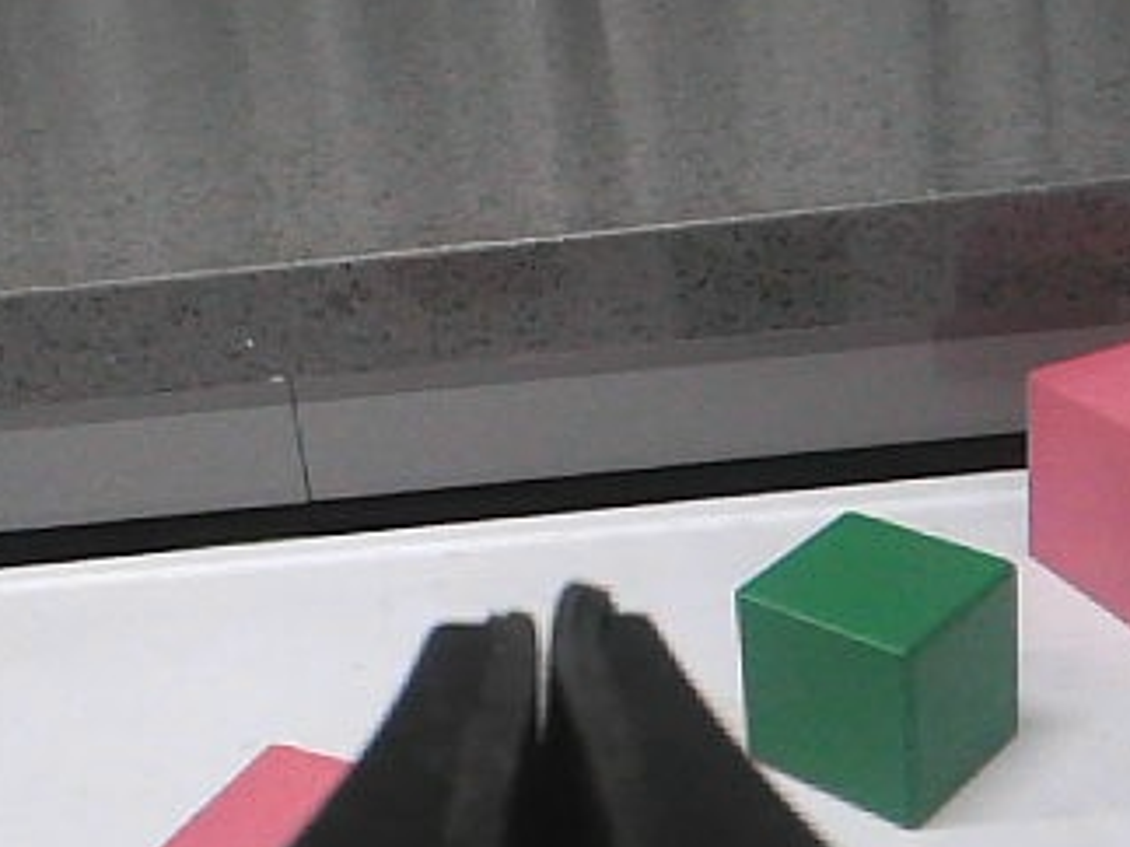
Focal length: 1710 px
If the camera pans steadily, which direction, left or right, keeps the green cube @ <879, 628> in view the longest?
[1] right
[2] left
[1] right
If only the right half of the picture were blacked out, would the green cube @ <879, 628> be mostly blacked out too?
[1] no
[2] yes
[2] yes
